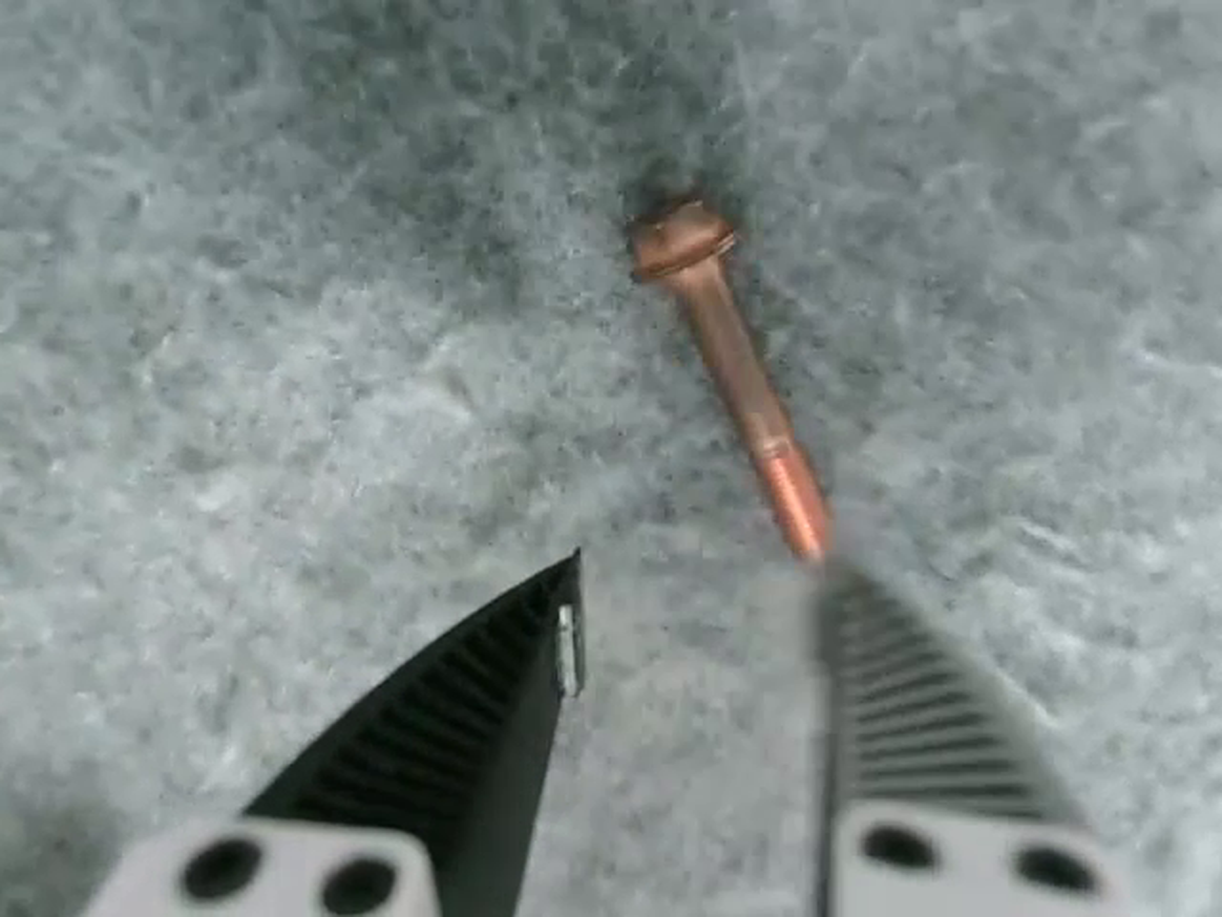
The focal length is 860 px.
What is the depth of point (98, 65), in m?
0.140
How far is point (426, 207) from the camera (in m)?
0.150
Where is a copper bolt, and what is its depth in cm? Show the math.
Location: (734, 363)
Edge pixels: (658, 210), (823, 497)
Size in pixels = √((823 - 658)² + (497 - 210)²) = 331 px
Actual size ≈ 6.4 cm
Depth = focal length × actual size / size in pixels = 860 × 6.4 / 331 = 16.6 cm
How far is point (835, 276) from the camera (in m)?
0.161
